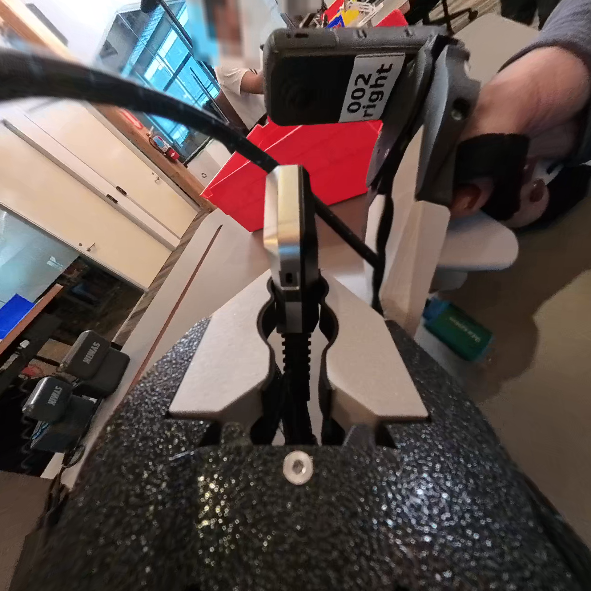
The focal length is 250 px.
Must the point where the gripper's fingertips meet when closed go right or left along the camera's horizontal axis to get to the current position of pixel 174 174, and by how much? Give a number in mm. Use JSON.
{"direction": "left", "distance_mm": 1602}

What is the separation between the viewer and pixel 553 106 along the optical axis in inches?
4.45

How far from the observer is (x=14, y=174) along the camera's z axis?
9.828 ft

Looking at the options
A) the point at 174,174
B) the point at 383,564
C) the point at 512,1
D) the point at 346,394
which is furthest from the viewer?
the point at 174,174

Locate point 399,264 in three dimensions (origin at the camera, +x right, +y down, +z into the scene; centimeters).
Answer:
(4.5, -1.3, 10.8)

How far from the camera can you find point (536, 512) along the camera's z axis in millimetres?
74

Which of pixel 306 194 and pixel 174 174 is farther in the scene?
pixel 174 174

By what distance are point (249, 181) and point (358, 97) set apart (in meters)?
0.211

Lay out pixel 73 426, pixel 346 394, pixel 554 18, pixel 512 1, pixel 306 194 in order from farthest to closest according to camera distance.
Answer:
pixel 512 1 → pixel 73 426 → pixel 554 18 → pixel 306 194 → pixel 346 394

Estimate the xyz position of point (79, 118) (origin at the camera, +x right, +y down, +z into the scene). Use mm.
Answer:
(-3244, -2656, 3725)

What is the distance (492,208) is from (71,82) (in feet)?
0.511

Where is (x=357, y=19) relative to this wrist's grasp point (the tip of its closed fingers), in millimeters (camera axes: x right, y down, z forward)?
(390, -1716, 1402)

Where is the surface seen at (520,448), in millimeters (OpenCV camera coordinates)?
(97, 66, 106)

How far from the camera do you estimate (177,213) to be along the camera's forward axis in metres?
4.683

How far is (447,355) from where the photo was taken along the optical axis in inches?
5.70

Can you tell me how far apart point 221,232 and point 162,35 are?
18.889 feet

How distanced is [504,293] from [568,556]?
0.385 ft

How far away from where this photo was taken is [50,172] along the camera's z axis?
3287mm

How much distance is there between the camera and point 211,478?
4.8cm

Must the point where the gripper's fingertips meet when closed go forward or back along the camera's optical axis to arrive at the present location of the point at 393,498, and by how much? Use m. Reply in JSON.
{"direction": "back", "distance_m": 0.107}

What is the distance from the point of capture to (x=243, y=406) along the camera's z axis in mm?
67

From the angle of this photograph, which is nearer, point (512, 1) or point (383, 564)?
point (383, 564)

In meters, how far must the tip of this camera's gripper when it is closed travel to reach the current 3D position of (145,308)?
3.831

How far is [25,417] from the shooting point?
111.7 cm

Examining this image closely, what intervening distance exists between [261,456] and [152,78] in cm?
639.1

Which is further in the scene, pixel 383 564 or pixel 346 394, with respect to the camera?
pixel 346 394
